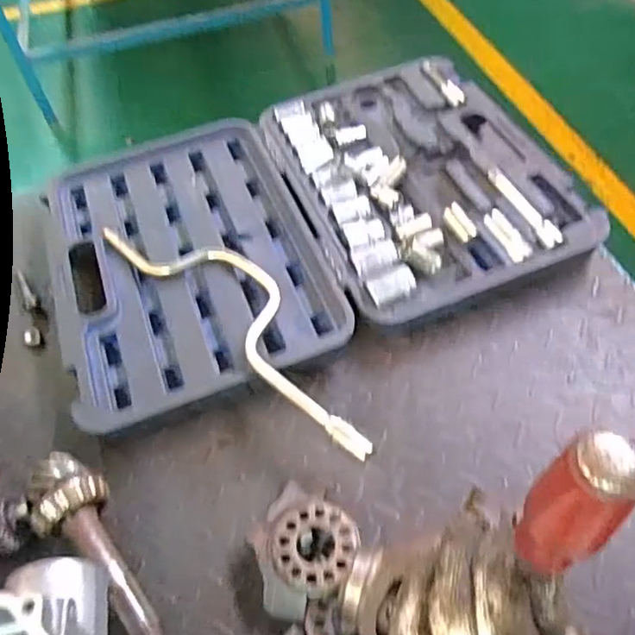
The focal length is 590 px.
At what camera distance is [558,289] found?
609 mm

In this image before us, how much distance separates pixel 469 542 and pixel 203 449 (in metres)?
0.31

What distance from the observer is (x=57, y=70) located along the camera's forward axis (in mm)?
2164

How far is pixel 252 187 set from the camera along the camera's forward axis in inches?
28.33

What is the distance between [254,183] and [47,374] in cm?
32.1

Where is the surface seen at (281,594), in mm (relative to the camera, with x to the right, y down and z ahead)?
(-27, 209, 443)

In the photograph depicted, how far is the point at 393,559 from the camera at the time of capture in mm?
359

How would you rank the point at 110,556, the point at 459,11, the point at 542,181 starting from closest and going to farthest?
the point at 110,556 < the point at 542,181 < the point at 459,11

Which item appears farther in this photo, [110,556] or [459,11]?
[459,11]

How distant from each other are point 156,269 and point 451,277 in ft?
1.01

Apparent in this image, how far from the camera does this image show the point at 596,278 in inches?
24.02

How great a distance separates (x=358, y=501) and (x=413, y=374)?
13.4 centimetres

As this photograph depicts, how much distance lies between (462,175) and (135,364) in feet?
1.36

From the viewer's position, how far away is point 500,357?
1.874 ft

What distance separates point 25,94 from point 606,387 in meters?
2.23

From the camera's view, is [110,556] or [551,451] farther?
[551,451]

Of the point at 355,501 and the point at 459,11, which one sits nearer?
the point at 355,501

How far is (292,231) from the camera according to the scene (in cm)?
65.8

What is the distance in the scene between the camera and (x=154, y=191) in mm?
735

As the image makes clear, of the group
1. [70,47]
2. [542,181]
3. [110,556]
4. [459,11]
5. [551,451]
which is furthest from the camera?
[459,11]

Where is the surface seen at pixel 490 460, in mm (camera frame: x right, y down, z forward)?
(151, 125, 514)

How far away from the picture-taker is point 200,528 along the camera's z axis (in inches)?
19.88

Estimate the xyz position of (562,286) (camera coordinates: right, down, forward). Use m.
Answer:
(0.253, -0.032, 0.610)
